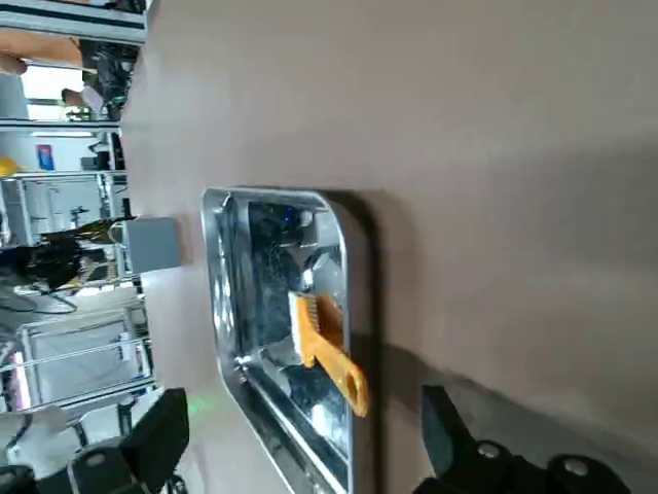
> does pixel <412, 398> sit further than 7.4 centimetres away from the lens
yes
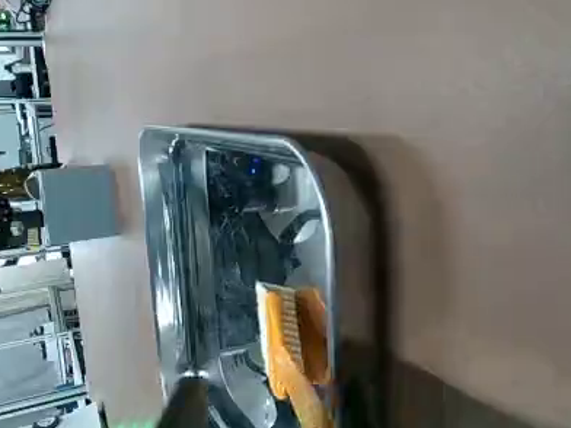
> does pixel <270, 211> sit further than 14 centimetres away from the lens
yes
